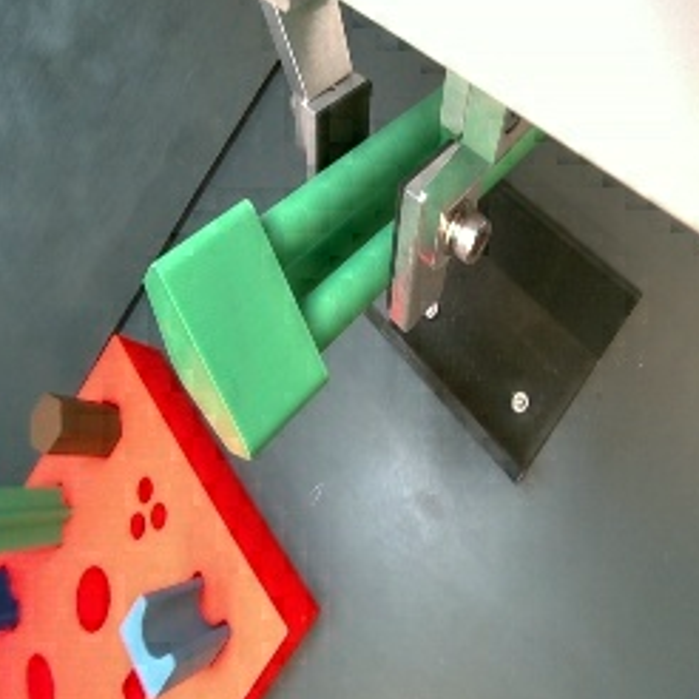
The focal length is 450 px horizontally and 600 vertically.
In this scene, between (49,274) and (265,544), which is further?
(49,274)

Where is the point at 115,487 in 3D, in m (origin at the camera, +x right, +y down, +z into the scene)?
(-0.181, 0.080, 0.338)

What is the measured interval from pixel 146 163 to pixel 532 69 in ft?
1.300

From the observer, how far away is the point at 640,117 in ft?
0.197

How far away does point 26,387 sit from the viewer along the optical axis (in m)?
0.414

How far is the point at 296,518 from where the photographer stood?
33.6 centimetres

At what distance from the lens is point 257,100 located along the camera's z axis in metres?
0.411

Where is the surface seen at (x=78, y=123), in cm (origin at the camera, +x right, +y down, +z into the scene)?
(-22.9, -14.3, 36.9)

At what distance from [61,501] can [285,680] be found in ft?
0.679

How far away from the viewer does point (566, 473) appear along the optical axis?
278mm

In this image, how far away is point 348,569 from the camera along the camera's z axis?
31.7 cm

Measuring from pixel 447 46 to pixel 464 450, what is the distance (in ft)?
0.820

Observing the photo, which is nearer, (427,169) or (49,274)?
(427,169)

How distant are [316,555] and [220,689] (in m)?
0.089

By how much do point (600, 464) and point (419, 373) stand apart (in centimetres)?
12.1

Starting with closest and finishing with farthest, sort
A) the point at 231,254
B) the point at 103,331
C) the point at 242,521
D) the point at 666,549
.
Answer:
the point at 231,254
the point at 666,549
the point at 242,521
the point at 103,331

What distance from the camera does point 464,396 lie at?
299mm

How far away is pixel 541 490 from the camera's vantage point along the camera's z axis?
28.2 centimetres

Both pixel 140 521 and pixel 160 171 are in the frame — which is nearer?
pixel 140 521

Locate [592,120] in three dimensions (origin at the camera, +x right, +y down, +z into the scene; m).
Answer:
(0.036, -0.025, 0.065)

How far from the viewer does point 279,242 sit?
12.3 cm

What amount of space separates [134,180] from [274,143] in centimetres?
12.7

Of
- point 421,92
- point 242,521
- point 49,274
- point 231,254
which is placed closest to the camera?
point 231,254
